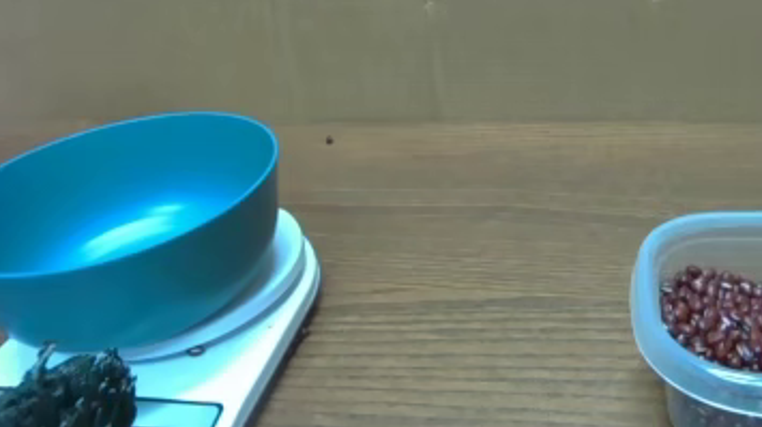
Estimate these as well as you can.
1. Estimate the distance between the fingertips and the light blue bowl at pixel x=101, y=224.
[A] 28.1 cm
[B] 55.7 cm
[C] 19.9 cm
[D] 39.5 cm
D
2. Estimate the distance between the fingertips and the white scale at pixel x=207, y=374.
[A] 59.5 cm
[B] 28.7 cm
B
